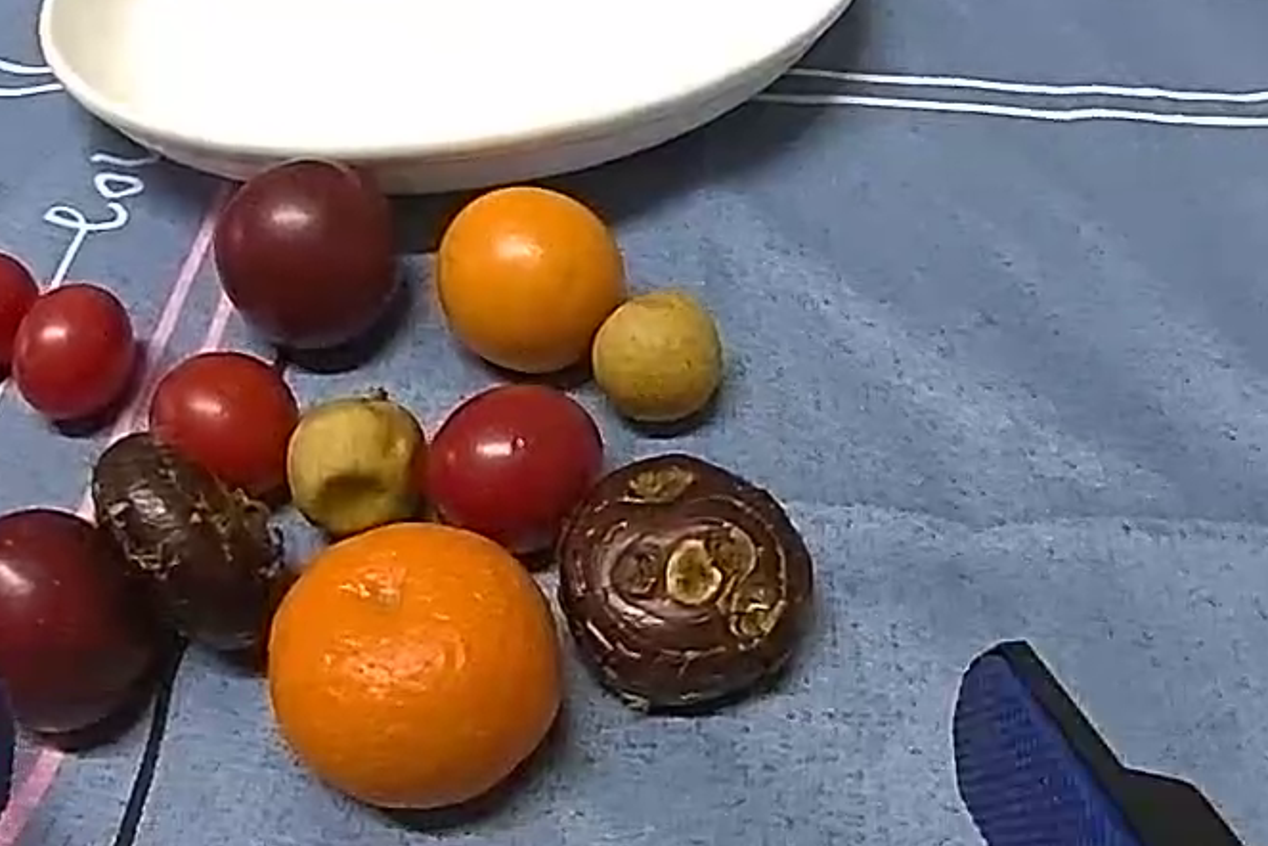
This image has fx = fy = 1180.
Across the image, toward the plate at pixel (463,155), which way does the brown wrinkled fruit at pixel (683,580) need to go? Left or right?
left
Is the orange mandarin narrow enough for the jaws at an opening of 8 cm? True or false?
true
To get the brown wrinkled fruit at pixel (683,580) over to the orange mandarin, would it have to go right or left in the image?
left
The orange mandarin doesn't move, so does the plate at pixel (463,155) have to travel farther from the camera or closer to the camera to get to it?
closer
